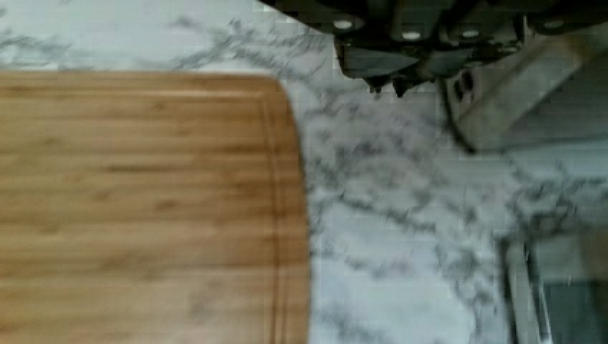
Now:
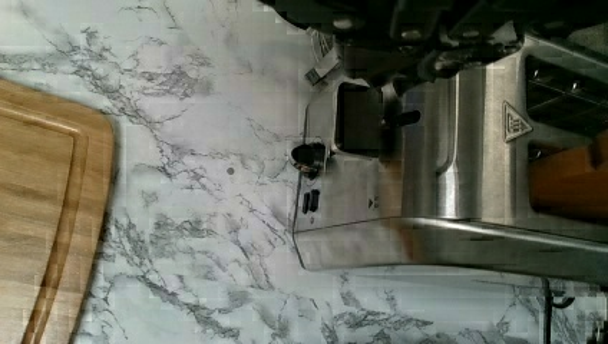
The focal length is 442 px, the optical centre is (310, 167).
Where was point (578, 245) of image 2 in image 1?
out of view
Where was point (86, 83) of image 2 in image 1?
[247, 61]
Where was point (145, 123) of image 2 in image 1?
[301, 78]
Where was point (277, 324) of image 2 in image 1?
[464, 211]
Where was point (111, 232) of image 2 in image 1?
[306, 169]
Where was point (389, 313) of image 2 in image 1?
[562, 181]
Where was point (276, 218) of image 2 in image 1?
[430, 126]
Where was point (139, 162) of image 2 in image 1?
[307, 111]
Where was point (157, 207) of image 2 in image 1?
[332, 141]
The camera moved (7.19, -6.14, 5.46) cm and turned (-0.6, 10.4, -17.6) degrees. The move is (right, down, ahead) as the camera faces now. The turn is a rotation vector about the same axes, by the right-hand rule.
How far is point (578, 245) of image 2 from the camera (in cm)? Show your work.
In image 1: out of view, so can't triangulate
Estimated depth ~ 23.4 cm
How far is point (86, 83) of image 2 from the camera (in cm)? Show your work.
In image 1: (247, 61)
Lens distortion: small
With the camera's turn undone = (247, 61) rotated by (0.6, -10.4, 17.6) degrees = (201, 25)
Disparity in x = 201 - 86 = 115 px
Pixels from centre = 201 - 310 = -109 px
Depth = (focal length * move right - pixels from centre * move ahead) / disparity = (442 * 7.19 - (-109) * 5.46) / 115 = (3177.98 - (-595.14)) / 115 = 3773.12 / 115 = 32.8 cm
